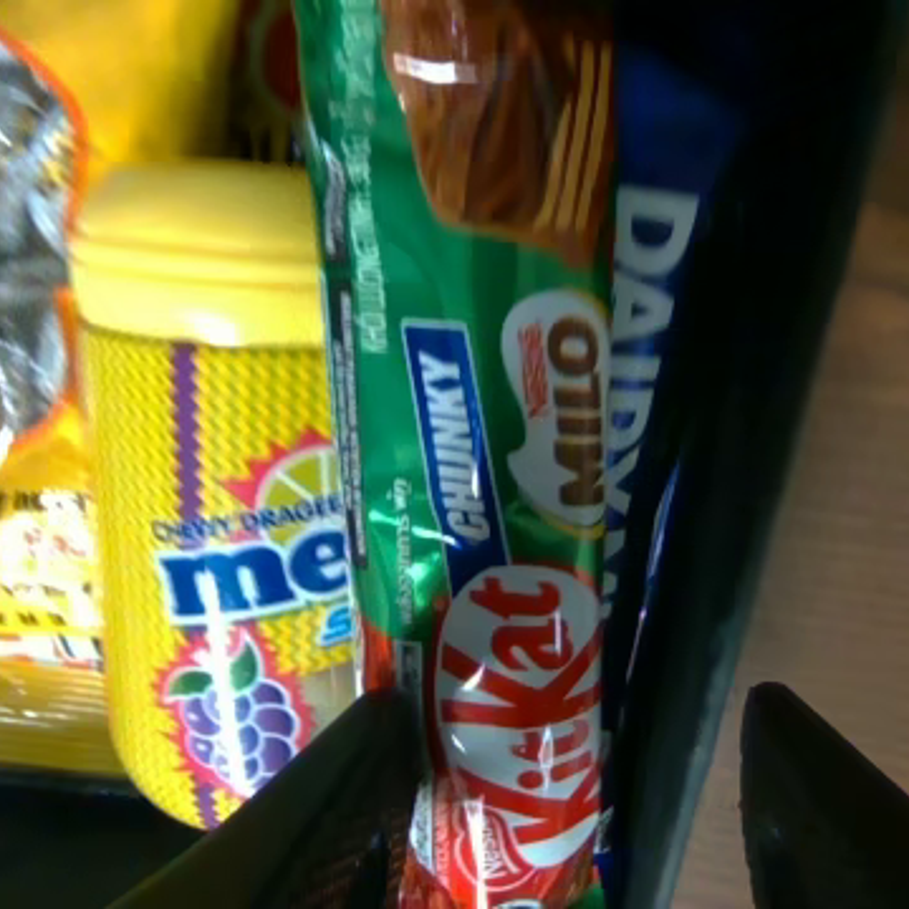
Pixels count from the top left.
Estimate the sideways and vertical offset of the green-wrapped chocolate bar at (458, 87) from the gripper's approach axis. left by 1 centimetre, up by 7 centimetres
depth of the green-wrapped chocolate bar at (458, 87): 8 centimetres
